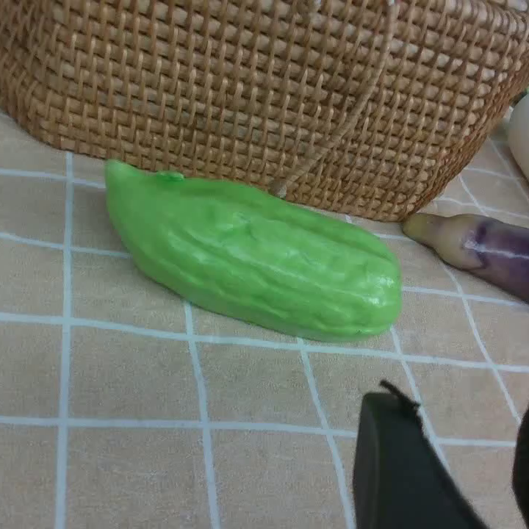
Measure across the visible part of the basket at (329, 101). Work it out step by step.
Physical size ≈ 23.0 cm
Opposite edges: (4, 110), (505, 110)
Apparent size = 505 - 4 = 501 px
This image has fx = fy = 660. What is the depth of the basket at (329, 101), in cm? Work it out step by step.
Distance from the camera = focal length × physical size / apparent size = 660 × 23.0 / 501 = 30.3 cm
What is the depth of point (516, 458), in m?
0.113
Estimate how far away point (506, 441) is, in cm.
27.9
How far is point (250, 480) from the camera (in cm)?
22.6
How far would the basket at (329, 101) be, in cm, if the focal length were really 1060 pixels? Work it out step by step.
Distance from the camera = focal length × physical size / apparent size = 1060 × 23.0 / 501 = 48.7 cm
